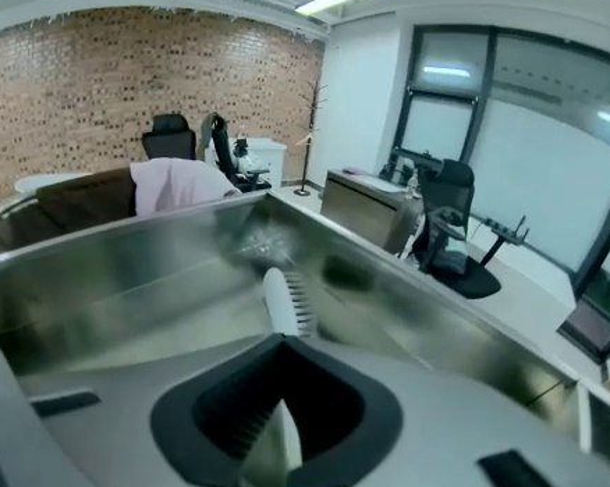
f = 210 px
What's the distance to pixel 238,166 from the camera position?
1: 2.24 meters
2: 1.54 meters
1
Pixel 105,199: less than 0.2 meters from camera?
1: No
2: Yes
1
closest to cam between pixel 153,67 and pixel 192,127?
1: pixel 153,67
2: pixel 192,127
1
For this image, determine the depth of pixel 372,163.
1: 2.56 meters
2: 1.25 meters
1
